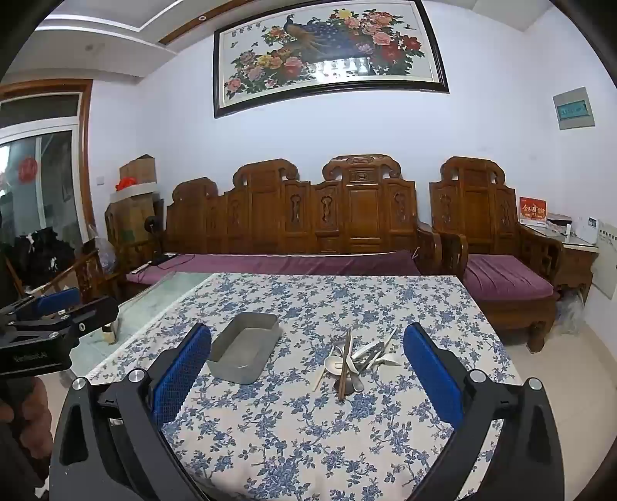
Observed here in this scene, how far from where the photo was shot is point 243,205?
1.738 meters

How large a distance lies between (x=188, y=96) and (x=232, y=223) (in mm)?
1341

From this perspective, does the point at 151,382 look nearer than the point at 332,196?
Yes

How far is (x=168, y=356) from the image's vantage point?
83mm

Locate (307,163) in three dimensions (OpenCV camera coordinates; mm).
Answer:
(3, -677, 1581)

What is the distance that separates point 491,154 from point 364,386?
5.686ft

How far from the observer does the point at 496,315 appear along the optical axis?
32.33 inches

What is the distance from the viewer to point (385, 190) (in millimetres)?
1452

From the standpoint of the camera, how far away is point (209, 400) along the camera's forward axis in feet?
1.297

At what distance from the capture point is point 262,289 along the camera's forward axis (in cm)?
88.8

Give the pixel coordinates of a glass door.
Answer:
(39, 185)

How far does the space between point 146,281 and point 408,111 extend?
84.38 inches

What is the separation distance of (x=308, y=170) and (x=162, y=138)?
1580mm

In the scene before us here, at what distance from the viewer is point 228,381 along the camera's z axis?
17.79 inches

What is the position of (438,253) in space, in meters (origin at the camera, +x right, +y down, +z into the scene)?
(0.545, -0.026, 0.882)

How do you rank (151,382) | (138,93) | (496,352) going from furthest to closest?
1. (138,93)
2. (496,352)
3. (151,382)

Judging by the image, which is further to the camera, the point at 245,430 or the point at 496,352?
the point at 496,352

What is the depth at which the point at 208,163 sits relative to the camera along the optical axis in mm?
1778
